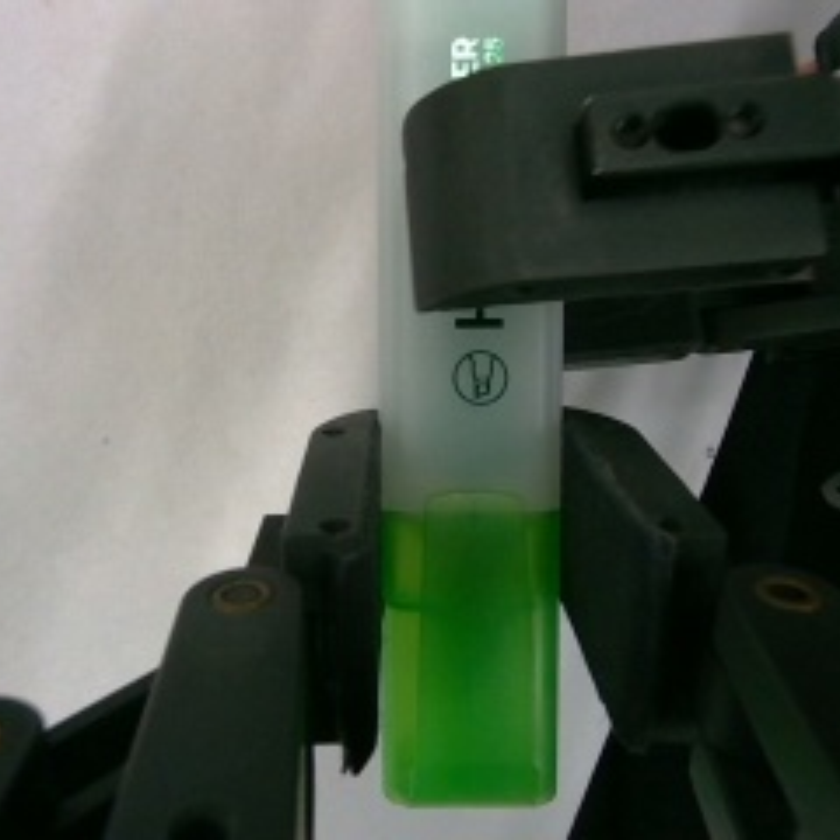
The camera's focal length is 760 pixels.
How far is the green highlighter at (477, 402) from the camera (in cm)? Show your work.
Real size: about 2.0 cm
Edges: (383, 402), (558, 402)
Apparent size = 558 - 383 = 175 px
Distance from the camera = focal length * real size / apparent size = 760 * 2.0 / 175 = 8.7 cm
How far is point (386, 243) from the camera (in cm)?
8.7
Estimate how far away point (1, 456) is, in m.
0.16
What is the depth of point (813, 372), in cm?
21.1
